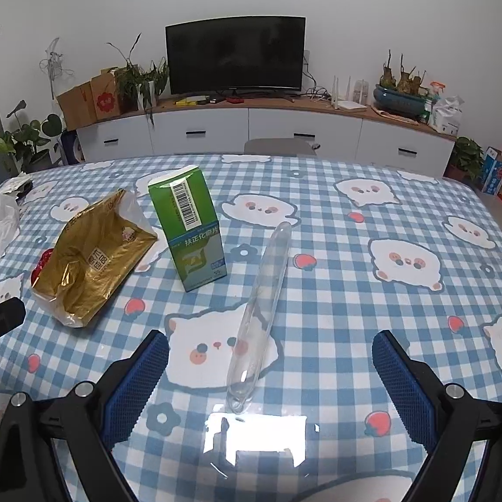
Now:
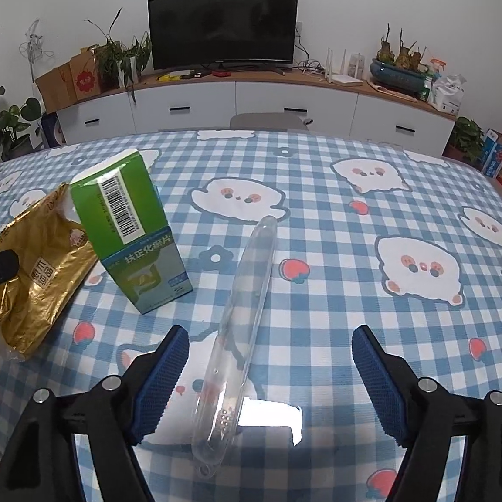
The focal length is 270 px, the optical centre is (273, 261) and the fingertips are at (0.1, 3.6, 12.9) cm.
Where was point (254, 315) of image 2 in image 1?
[274, 292]
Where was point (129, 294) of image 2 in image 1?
[181, 272]
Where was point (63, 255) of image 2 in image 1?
[116, 247]
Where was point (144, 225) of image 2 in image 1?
[201, 218]
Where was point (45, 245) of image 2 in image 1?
[102, 237]
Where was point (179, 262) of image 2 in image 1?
[220, 249]
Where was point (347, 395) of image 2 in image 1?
[346, 350]
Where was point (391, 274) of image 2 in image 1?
[380, 266]
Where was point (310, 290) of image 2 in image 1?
[317, 275]
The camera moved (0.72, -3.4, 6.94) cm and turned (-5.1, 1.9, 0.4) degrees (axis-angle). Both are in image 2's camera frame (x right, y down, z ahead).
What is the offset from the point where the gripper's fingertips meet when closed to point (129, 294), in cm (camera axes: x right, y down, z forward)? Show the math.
Match in image 1: (181, 272)
Lens distortion: too large to triangulate
Estimated depth ~ 16.8 cm
Right of the camera ~ -10.0 cm
Down from the camera ~ 2.3 cm
Offset = (right, down, depth) - fingertips = (-10.0, 2.3, 16.8) - (0.1, 3.6, 12.9) = (-10.1, -1.3, 3.9) cm
If I closed now, would that point be between the fingertips? no
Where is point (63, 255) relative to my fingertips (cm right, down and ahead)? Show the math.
Match in image 1: (116, 247)
Lens distortion: too large to triangulate
Estimated depth ~ 20.1 cm
Right of the camera ~ -20.2 cm
Down from the camera ~ -0.6 cm
Offset = (right, down, depth) - fingertips = (-20.2, -0.6, 20.1) - (0.1, 3.6, 12.9) = (-20.3, -4.2, 7.2) cm
If I closed now, would that point be between the fingertips? no
